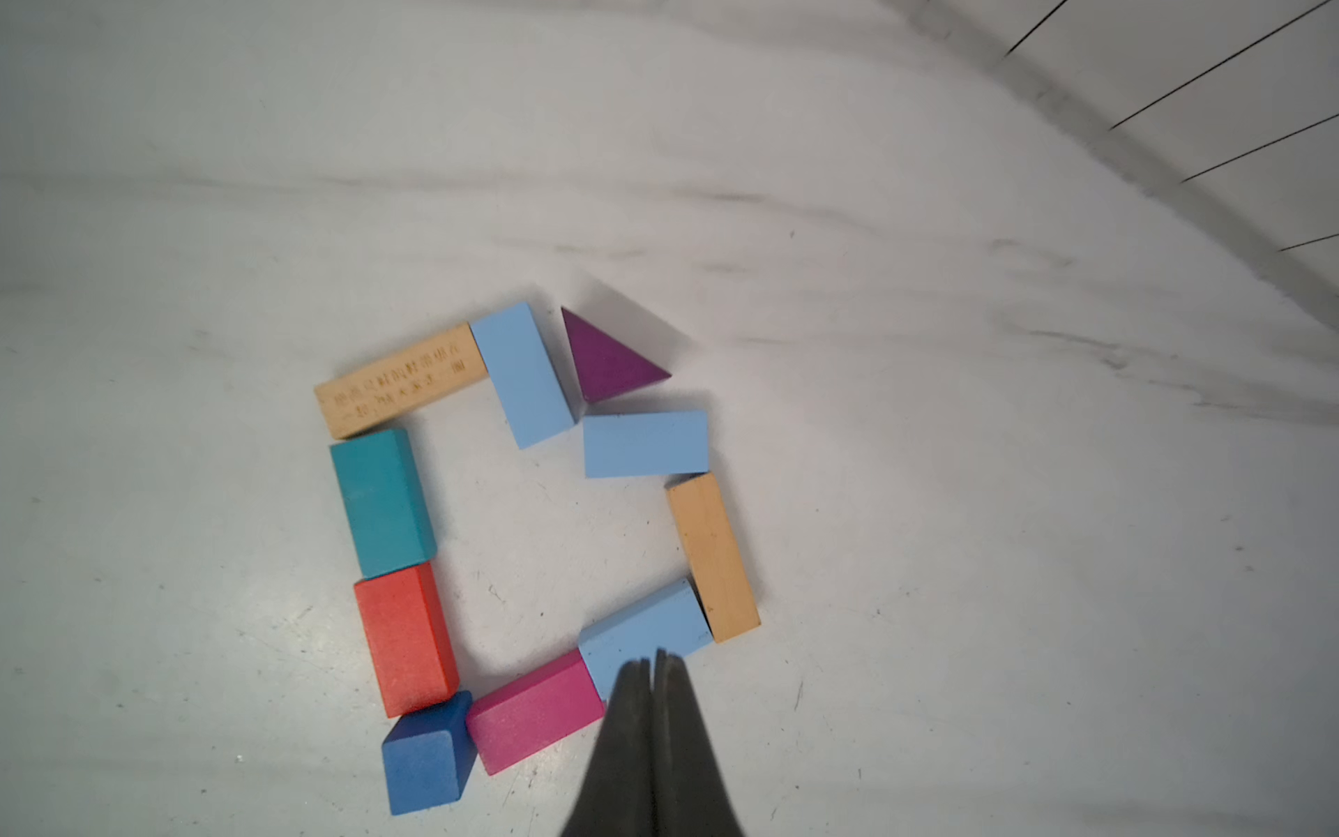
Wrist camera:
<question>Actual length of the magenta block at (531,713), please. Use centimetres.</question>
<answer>5.7cm</answer>
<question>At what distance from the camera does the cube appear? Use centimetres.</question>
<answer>19.4cm</answer>
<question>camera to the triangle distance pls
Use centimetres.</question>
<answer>20.6cm</answer>
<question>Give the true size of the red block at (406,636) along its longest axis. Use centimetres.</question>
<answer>5.8cm</answer>
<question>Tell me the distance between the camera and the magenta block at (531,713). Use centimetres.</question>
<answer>21.5cm</answer>
